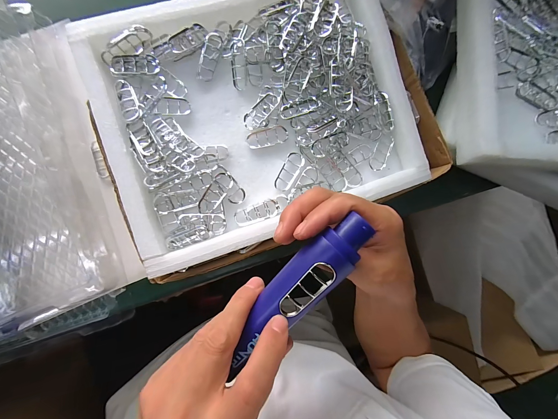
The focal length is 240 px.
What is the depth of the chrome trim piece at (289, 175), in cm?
30.0
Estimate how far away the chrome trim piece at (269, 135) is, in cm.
30.0
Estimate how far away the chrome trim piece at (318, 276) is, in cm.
17.7
